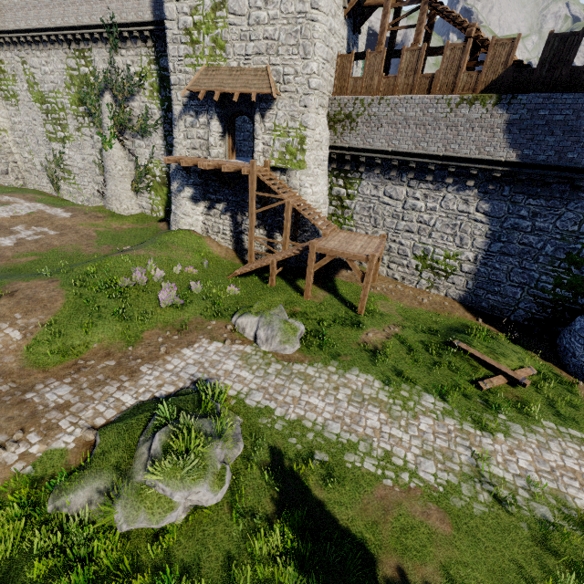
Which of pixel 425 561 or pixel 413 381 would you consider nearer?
pixel 425 561

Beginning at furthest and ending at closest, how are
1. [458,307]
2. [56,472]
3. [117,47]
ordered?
[117,47] > [458,307] > [56,472]

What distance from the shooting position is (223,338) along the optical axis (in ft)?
41.9

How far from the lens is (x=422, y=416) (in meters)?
9.86

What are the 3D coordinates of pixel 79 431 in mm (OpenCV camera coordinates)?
(-6023, 3950, 8289)

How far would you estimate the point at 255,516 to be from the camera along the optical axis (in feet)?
22.5

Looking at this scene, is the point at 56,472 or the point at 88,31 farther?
the point at 88,31

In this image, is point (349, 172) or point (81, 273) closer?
point (81, 273)

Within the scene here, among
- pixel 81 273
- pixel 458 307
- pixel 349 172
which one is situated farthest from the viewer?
pixel 349 172

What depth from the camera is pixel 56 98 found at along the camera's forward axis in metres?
26.3

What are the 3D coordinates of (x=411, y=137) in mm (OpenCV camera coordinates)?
(6264, -8136, 15359)

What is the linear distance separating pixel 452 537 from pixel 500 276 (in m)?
12.9

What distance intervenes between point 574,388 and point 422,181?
11.6 m

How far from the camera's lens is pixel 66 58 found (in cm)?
2430

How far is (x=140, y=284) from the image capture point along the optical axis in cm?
1496

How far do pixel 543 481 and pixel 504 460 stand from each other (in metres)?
0.95

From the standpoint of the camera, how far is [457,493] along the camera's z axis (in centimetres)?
770

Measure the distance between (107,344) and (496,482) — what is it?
1390cm

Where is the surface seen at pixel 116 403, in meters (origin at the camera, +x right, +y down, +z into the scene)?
(-5.58, 3.55, 9.27)

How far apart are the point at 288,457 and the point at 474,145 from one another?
1558 cm

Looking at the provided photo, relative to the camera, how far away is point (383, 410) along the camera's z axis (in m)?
9.97

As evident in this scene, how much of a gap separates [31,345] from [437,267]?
19.4m

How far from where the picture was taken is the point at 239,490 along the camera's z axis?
6.93 m
